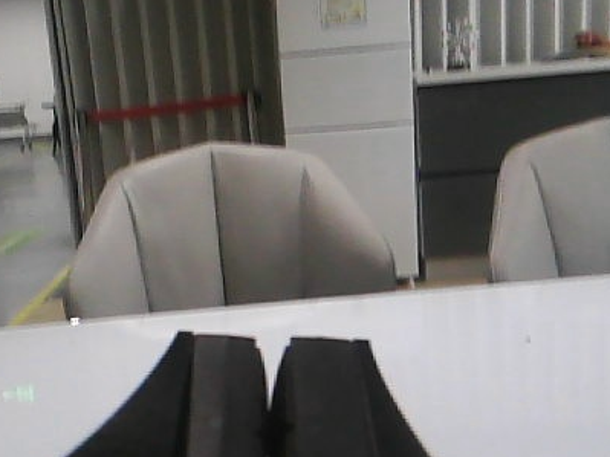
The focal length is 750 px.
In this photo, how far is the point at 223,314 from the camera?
0.899 meters

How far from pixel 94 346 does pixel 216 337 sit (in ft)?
2.460

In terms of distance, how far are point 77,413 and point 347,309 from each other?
347 mm

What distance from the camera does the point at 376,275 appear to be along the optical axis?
1.104 m

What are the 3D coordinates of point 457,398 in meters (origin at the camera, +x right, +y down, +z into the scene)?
(0.128, 0.142, 0.638)

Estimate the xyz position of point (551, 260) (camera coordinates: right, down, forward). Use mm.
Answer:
(347, 45, 1079)

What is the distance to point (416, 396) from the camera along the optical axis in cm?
64.6

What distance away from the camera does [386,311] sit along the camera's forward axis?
0.870 meters

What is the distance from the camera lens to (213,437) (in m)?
0.089

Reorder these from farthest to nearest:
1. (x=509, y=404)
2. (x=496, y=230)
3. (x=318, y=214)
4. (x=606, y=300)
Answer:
(x=318, y=214), (x=496, y=230), (x=606, y=300), (x=509, y=404)

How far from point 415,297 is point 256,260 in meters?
0.343

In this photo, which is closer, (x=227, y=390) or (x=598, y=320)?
(x=227, y=390)

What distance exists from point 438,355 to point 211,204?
57.0 centimetres

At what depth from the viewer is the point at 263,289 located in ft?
3.861

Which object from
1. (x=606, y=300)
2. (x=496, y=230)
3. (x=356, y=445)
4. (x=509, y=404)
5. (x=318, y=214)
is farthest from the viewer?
(x=318, y=214)

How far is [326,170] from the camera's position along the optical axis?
1.207 m

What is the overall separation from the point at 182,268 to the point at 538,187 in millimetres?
546

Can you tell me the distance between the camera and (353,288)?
1119 mm

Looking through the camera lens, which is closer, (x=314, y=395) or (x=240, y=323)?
(x=314, y=395)

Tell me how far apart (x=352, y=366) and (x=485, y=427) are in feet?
1.686

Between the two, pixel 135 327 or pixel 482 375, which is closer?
pixel 482 375

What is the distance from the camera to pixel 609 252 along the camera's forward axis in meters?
1.109

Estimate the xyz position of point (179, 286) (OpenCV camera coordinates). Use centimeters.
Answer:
(-19.5, 9.0, 115.7)
